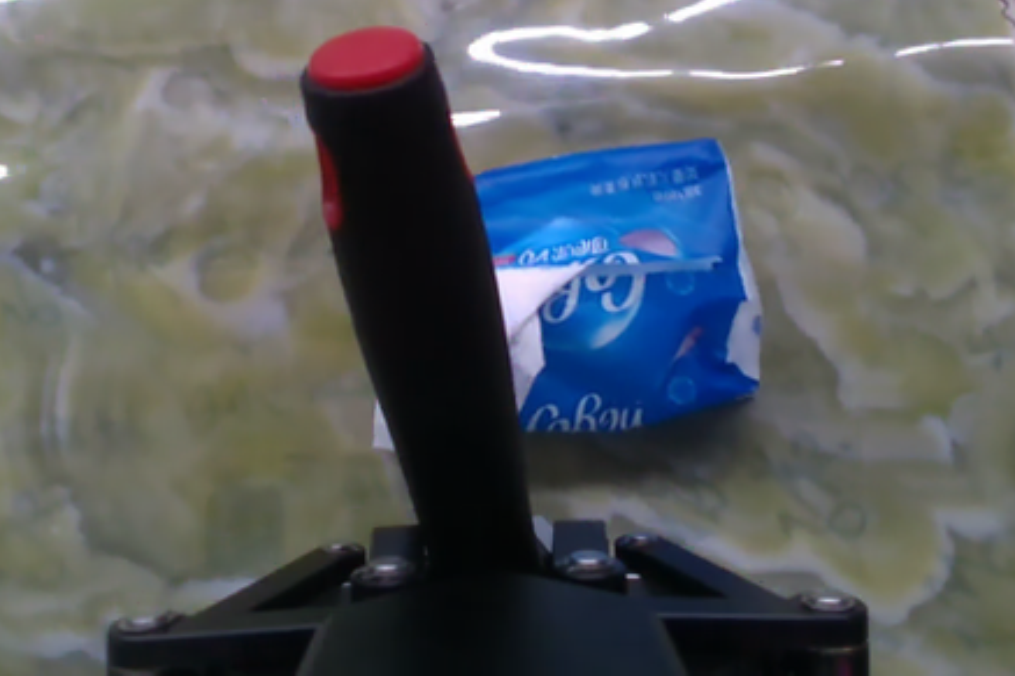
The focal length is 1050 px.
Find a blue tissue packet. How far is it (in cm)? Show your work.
Pixel: (625, 210)
Edges: (600, 151), (652, 422)
Span in pixels = √((652 - 600)² + (422 - 151)²) = 276 px
Physical span ≈ 10.6 cm
Depth = focal length × physical span / span in pixels = 1050 × 10.6 / 276 = 40.3 cm
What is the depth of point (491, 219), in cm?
40.5
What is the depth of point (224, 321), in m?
0.441
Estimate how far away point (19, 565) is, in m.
0.420
